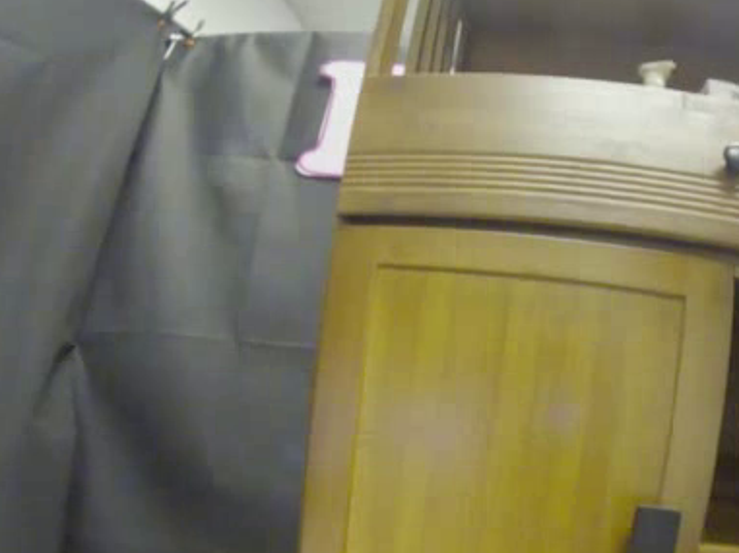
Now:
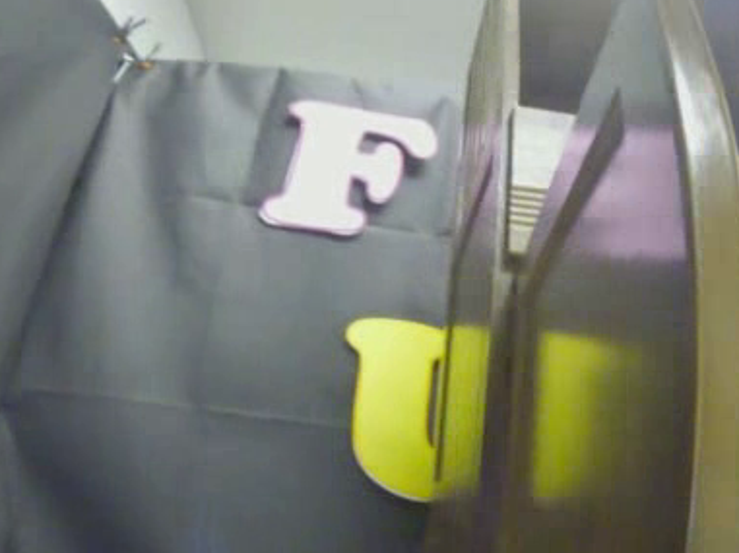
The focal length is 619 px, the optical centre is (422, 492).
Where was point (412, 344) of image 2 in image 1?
hidden
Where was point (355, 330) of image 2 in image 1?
hidden
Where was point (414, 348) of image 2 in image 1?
hidden
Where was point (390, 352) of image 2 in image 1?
hidden
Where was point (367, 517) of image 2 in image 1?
hidden
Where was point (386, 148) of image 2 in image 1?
hidden
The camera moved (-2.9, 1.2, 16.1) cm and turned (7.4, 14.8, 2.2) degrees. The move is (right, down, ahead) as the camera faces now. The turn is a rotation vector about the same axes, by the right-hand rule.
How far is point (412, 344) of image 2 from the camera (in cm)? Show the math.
Same point in image 1: hidden, so can't triangulate
Depth ≈ 35.7 cm
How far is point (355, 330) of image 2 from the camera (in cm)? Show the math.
Same point in image 1: hidden, so can't triangulate
Depth ≈ 35.6 cm
